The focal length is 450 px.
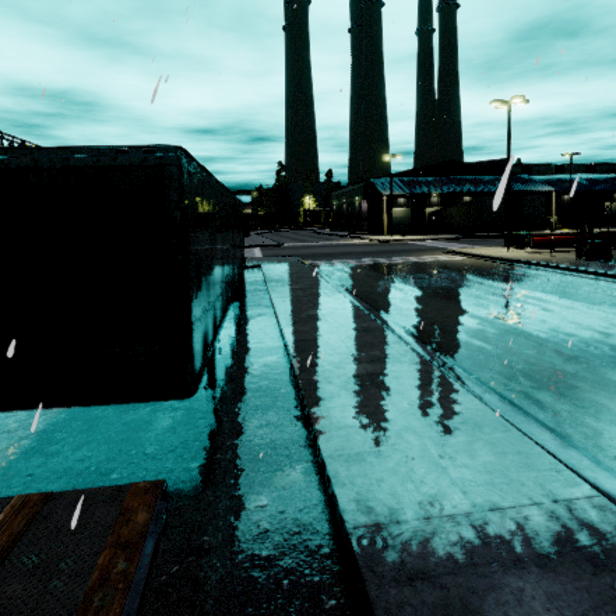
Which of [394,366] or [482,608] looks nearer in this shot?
[482,608]

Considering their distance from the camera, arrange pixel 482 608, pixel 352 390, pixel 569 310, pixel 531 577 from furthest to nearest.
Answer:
pixel 569 310
pixel 352 390
pixel 531 577
pixel 482 608

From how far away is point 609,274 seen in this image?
18.6 m

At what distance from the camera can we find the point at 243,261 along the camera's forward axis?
18969mm

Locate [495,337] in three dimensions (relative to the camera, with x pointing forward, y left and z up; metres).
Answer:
(10.89, -4.51, -0.65)

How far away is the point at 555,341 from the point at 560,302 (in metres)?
5.01

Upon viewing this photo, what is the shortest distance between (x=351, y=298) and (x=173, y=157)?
1070 centimetres

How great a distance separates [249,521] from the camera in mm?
5082

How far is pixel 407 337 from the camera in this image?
10.1m

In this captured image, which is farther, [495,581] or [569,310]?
[569,310]

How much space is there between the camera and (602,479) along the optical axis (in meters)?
4.72

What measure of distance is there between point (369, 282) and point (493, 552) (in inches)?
653

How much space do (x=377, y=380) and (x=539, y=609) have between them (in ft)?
14.5

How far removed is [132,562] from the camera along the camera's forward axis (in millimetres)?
2259

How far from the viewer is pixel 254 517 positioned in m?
5.15

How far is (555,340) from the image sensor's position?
10.5 metres

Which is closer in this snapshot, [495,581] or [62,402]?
[495,581]

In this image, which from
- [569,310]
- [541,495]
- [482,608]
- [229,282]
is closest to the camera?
[482,608]

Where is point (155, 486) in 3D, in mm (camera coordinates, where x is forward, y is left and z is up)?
(2843, 914, -1055)

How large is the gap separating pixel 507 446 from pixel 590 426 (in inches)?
72.3

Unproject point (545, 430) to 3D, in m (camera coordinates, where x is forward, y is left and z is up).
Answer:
(5.73, -2.94, -1.48)

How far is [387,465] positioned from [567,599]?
2.01 metres

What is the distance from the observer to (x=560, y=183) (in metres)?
68.6
